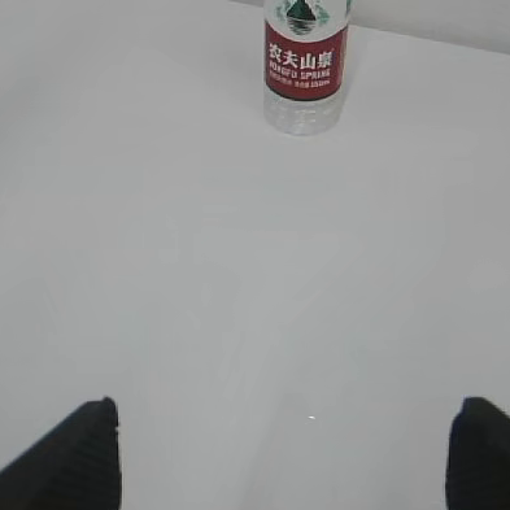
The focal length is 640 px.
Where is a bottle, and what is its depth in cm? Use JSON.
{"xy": [305, 42], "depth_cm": 45.4}
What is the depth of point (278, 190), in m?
0.479
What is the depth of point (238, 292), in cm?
41.8
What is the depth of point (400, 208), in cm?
47.1
